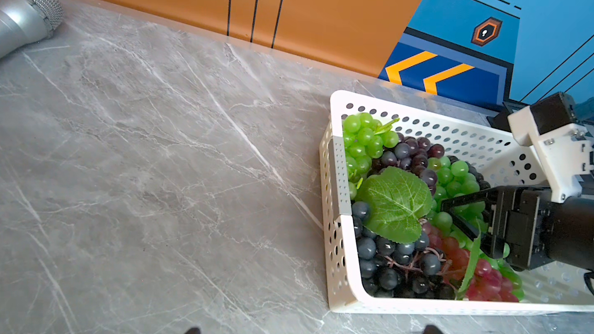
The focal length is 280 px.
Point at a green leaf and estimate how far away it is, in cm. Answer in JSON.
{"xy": [396, 194], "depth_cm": 27.6}
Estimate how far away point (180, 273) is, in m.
0.243
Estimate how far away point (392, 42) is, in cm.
48.1
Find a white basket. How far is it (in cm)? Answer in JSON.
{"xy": [515, 159], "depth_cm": 39.2}
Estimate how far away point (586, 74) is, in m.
0.546
